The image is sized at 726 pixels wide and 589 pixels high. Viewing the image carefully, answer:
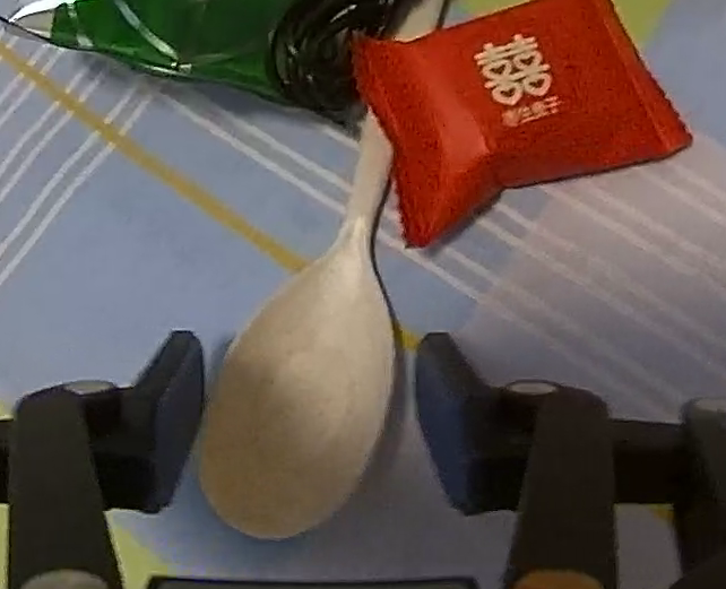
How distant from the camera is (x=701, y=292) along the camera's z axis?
0.536 feet

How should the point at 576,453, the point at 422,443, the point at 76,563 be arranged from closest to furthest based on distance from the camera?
1. the point at 76,563
2. the point at 576,453
3. the point at 422,443

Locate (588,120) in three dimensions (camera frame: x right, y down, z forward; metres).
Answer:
(0.045, -0.034, 0.163)

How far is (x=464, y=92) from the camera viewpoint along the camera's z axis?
16.0 cm

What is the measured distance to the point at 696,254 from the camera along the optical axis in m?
0.166

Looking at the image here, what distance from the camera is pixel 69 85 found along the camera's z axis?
20.4 cm

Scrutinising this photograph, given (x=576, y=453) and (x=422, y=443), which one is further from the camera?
(x=422, y=443)

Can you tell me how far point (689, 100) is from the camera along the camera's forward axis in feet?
0.576

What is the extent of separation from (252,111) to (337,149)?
0.077 ft

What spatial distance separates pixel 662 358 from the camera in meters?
0.161

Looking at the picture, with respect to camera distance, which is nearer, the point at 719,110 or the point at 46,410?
the point at 46,410

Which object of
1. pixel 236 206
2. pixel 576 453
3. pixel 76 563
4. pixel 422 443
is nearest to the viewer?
pixel 76 563

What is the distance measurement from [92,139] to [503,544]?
133 mm

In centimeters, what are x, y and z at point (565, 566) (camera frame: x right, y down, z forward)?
(1.8, 2.4, 7.0)

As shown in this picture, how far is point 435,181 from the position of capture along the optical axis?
162 mm

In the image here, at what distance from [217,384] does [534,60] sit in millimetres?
88

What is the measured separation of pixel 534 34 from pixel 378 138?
39 mm

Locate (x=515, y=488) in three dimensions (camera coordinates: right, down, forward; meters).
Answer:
(0.019, 0.025, 0.105)

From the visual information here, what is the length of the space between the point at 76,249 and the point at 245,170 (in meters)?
0.044

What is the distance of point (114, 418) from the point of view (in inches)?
4.19

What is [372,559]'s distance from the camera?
0.158 metres

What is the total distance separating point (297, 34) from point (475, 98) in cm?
4.0
